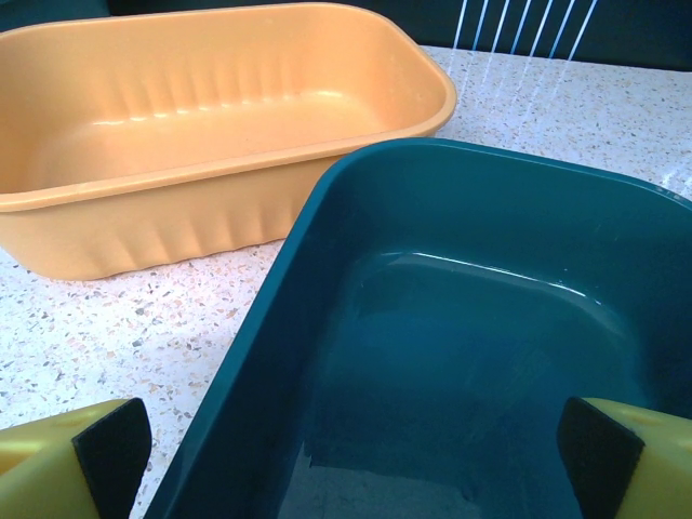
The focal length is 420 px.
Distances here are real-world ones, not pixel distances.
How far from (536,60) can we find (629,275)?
29.5 centimetres

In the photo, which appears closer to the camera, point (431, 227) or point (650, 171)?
point (431, 227)

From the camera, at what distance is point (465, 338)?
194 mm

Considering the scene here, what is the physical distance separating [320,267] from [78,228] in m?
0.100

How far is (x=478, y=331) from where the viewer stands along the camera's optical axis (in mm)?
197

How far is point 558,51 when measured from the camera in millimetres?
400

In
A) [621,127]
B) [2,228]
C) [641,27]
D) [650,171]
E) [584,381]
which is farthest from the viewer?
[641,27]

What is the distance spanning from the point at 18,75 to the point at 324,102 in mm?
190

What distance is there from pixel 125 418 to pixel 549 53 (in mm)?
461

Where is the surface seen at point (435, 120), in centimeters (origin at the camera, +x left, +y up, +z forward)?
(-4.1, 6.7, 19.6)

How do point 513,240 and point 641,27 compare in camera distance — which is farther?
point 641,27

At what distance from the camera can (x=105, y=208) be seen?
0.167 meters

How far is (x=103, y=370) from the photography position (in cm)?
18.0

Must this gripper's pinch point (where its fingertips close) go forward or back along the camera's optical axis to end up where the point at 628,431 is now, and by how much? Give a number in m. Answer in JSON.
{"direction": "back", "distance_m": 0.021}

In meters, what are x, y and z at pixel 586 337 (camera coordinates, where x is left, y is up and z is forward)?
(-0.112, -0.035, 0.197)

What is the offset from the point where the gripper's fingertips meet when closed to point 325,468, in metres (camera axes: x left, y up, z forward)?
(0.009, -0.041, 0.063)

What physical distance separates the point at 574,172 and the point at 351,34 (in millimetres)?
190

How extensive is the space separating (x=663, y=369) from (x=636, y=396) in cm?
1.6

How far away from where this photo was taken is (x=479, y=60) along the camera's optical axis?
393 mm

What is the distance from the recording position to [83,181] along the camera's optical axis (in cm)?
25.2

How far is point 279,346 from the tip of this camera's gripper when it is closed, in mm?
53

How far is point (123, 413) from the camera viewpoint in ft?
0.274

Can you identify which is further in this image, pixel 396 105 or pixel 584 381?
pixel 396 105

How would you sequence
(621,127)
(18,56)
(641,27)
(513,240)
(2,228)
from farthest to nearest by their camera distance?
(641,27) > (621,127) > (18,56) > (513,240) > (2,228)

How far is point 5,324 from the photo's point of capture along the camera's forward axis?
191 mm

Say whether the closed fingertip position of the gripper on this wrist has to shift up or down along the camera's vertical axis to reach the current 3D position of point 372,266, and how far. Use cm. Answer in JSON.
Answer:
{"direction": "up", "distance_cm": 3.3}

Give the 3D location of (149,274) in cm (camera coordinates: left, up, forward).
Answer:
(10.0, -0.5, 21.4)
